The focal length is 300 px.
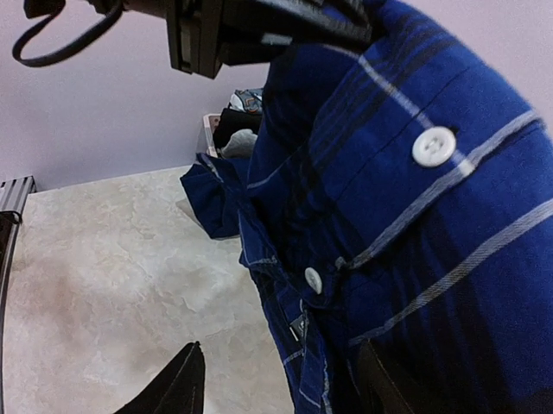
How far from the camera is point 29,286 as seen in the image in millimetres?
299

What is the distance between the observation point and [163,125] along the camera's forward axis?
54.9 centimetres

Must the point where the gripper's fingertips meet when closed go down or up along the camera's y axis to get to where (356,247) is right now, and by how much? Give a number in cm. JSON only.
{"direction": "up", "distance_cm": 3.8}

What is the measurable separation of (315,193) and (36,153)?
0.603 meters

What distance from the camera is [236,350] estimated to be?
0.309 meters

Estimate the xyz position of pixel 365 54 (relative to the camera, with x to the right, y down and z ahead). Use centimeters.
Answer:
(3.7, -6.3, 10.9)

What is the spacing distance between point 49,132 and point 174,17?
0.515 m

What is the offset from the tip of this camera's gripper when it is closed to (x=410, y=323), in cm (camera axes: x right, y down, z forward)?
(4.0, -1.6, -1.3)

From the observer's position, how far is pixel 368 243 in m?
0.095

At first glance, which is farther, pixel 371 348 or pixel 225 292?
pixel 225 292

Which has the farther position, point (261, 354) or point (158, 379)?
point (261, 354)

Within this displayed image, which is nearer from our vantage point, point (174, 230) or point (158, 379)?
point (158, 379)

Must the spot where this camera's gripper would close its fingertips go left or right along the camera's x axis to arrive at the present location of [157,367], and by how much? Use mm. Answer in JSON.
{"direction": "left", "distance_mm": 134}

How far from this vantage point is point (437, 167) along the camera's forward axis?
74 mm

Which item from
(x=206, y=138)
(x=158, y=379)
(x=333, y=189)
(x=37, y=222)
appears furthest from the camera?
(x=206, y=138)

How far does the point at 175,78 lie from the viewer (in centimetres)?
50.1

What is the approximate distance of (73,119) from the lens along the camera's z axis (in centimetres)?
44.7

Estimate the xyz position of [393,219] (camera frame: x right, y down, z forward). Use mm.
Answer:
(36, 4, 86)

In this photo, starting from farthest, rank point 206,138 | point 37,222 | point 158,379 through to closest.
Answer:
point 206,138
point 37,222
point 158,379

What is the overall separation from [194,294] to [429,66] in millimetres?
357

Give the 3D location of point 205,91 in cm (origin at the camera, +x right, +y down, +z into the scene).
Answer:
(-14.5, -22.9, 54.8)

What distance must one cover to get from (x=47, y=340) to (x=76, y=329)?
4.4 cm

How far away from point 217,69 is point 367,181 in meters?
0.098

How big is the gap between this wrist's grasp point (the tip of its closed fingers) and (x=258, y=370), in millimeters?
242

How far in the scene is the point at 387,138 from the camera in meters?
0.090

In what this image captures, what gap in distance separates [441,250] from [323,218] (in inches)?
2.05

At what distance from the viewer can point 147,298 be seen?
0.338 meters
